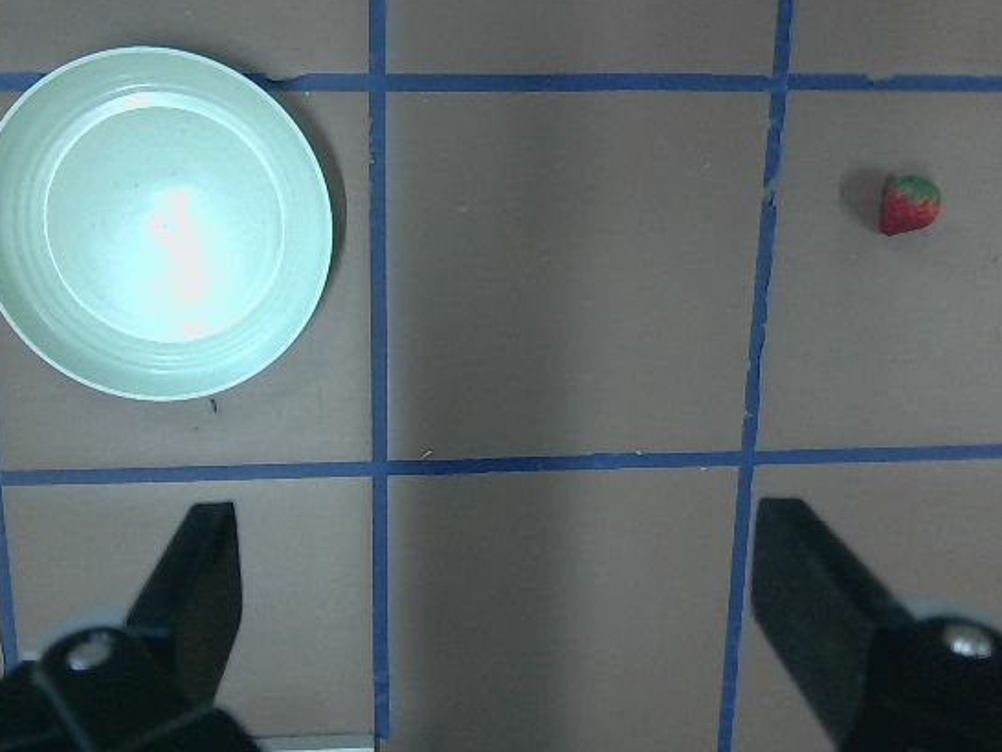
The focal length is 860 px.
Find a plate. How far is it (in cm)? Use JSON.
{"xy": [155, 215], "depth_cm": 49.3}
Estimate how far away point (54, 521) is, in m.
0.53
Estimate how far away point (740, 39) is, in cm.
50.2
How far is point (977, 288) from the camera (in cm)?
54.4
